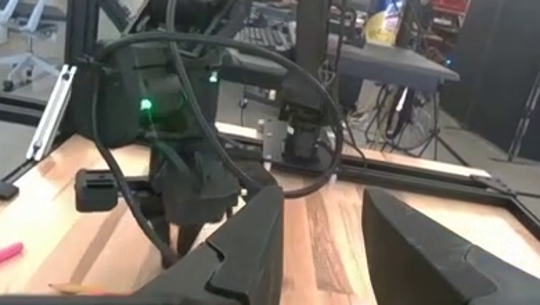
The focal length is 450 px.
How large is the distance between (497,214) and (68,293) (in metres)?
0.643

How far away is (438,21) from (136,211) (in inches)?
195.84

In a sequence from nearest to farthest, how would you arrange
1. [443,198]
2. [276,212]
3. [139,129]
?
[276,212]
[139,129]
[443,198]

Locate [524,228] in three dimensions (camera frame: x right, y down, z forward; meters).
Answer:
(0.400, 0.118, 0.701)

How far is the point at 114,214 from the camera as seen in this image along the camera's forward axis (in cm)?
52.9

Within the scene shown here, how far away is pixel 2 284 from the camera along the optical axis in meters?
0.396

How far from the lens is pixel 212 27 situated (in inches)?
14.33

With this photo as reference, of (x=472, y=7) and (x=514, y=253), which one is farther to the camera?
(x=472, y=7)

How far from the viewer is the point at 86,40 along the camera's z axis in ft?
2.196

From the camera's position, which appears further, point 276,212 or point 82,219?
point 82,219

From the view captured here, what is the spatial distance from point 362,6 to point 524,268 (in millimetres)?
771

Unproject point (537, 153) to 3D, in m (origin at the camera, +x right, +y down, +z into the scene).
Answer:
(2.375, 0.005, 3.909)

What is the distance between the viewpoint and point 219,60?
14.32 inches

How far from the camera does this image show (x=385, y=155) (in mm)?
878

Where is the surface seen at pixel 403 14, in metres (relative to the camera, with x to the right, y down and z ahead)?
(0.458, -0.471, 1.500)

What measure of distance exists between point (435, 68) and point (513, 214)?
60.4 cm

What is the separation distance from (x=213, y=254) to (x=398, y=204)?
42 mm

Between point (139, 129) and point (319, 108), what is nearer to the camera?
point (139, 129)

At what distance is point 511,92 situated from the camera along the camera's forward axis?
394.7cm

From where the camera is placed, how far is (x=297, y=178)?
718 millimetres

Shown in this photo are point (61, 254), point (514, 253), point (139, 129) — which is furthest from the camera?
point (514, 253)

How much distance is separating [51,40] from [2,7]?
42.3cm

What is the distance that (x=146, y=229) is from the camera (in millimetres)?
402
